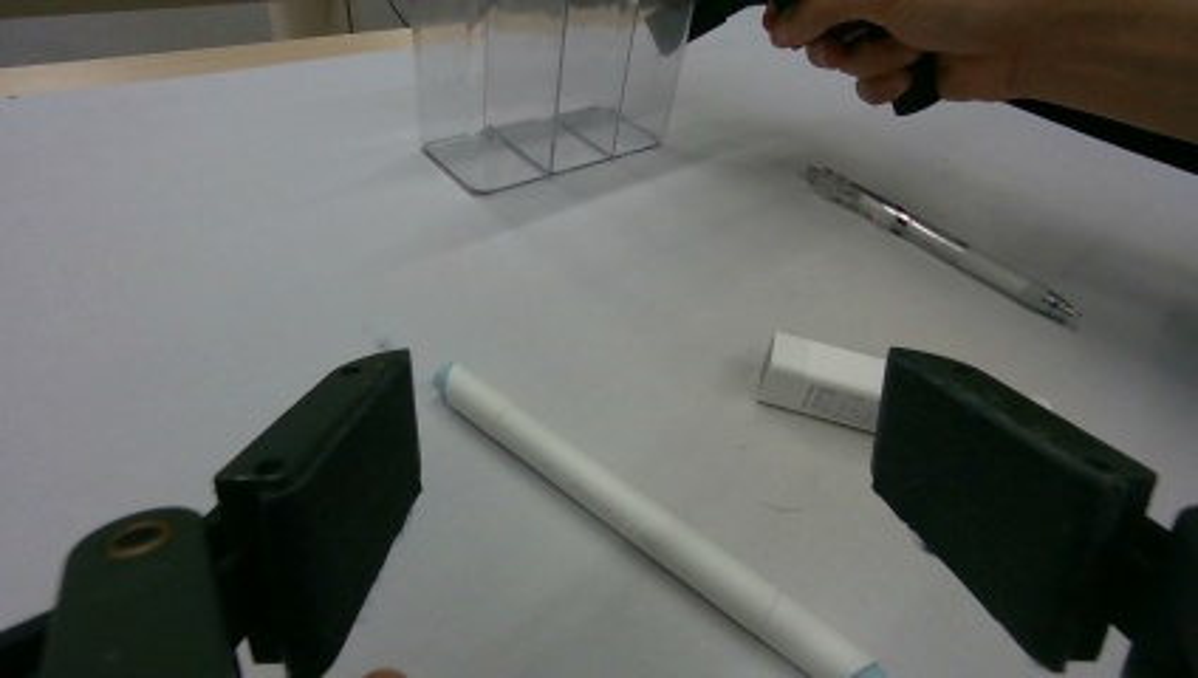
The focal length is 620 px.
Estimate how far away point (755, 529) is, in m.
0.178
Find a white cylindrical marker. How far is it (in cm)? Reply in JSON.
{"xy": [702, 563], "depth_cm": 15.7}
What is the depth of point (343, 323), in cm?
21.7
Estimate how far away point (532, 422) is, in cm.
18.3
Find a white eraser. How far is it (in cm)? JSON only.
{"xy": [820, 379], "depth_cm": 20.1}
